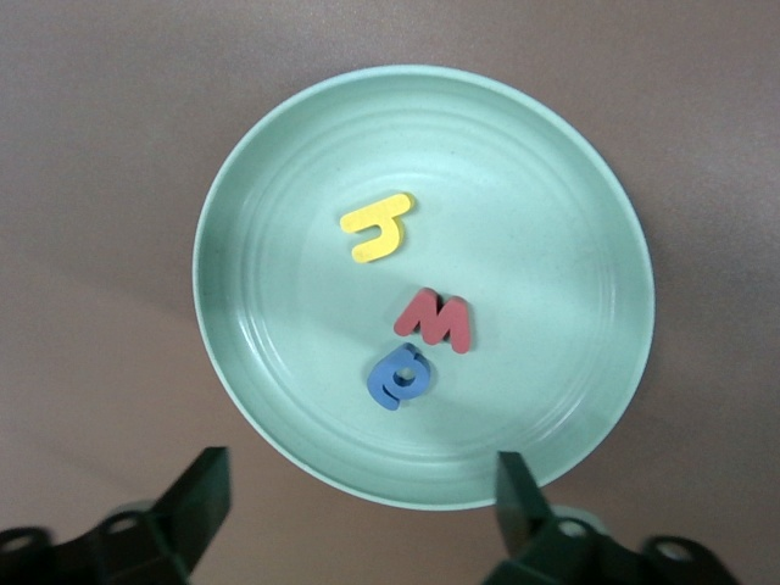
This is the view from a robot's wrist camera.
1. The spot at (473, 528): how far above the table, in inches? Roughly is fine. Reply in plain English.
Relative to the table, the height of the spot at (473, 528) is 0 inches.
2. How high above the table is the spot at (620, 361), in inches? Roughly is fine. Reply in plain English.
Measured up from the table, the spot at (620, 361) is at 1 inch.
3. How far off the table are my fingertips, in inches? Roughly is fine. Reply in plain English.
To bring its tips level with the table, the hand must descend 3 inches.
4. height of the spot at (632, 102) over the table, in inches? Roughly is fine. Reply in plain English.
The spot at (632, 102) is 0 inches above the table.
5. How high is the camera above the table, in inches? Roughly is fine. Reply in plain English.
The lens's height over the table is 8 inches.
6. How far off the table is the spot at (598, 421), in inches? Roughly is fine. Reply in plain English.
Relative to the table, the height of the spot at (598, 421) is 1 inch.
